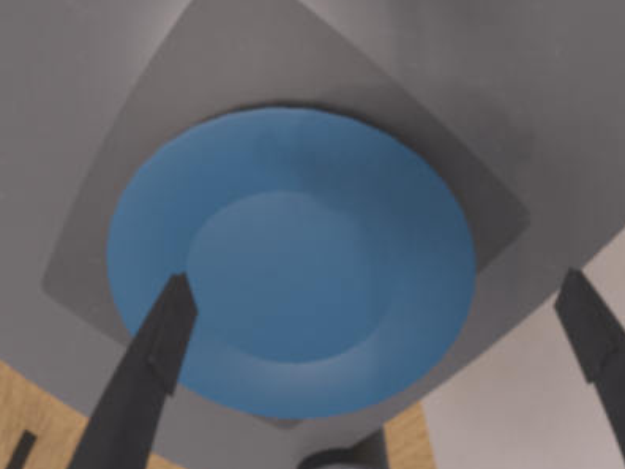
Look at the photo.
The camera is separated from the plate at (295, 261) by 246 millimetres.
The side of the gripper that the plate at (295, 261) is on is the left.
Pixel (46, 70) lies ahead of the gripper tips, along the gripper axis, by 124 millimetres.
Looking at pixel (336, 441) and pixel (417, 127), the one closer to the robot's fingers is pixel (417, 127).
